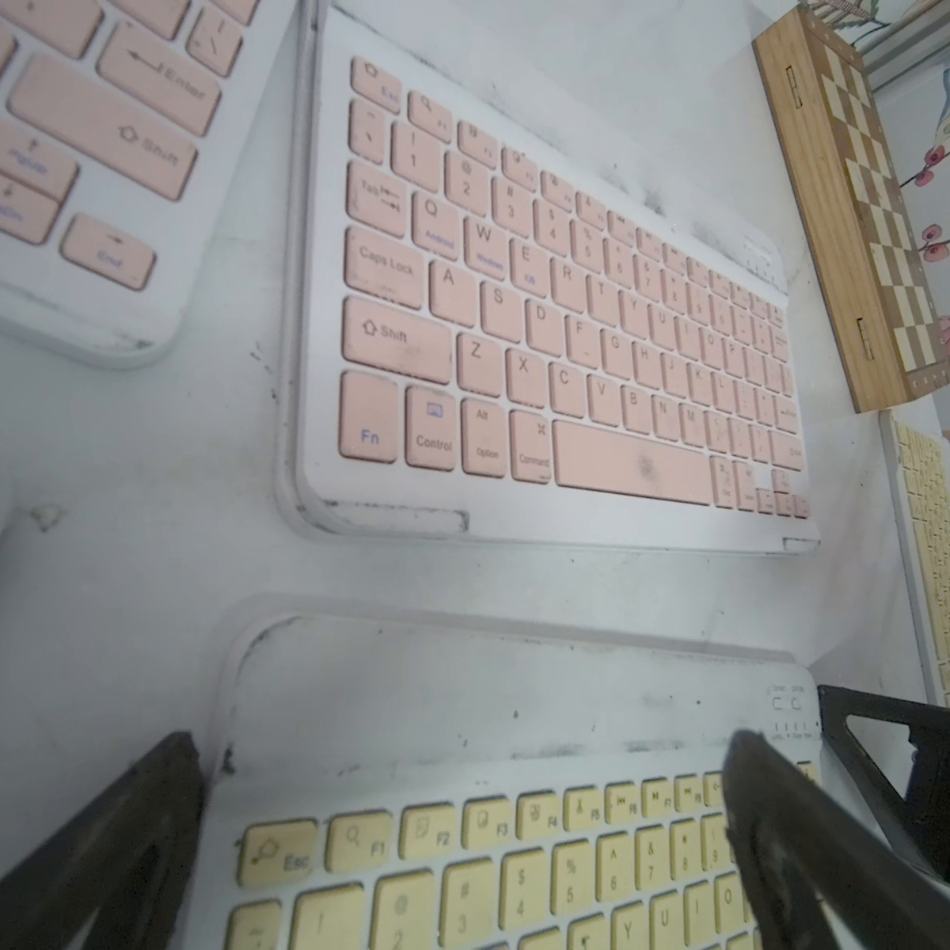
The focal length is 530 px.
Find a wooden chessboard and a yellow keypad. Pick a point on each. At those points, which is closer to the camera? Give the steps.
Wooden chessboard: at (897, 364), depth ≈ 31.7 cm
Yellow keypad: at (275, 845), depth ≈ 9.6 cm
Compare the depths: 9.6 < 31.7
Closer: yellow keypad
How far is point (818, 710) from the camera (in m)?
0.221
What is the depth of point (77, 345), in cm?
9.4
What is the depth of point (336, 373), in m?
0.117
